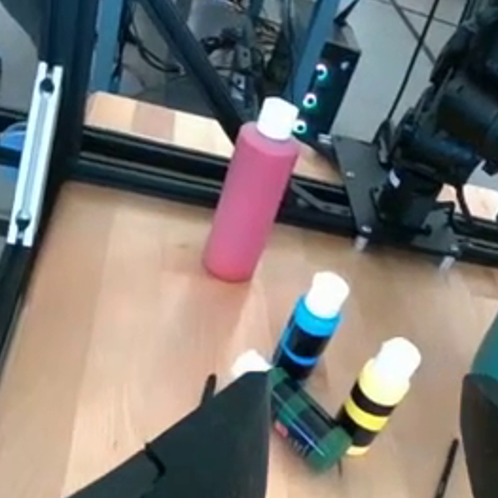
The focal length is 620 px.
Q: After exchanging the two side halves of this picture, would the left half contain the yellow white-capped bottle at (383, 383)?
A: yes
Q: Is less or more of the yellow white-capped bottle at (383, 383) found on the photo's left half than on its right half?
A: less
